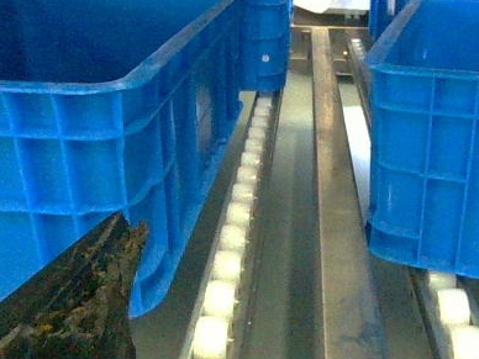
Is 400 millimetres more than the distance from the fingertips to the blue crate seen at (64, 104)? (Y/N)

Y

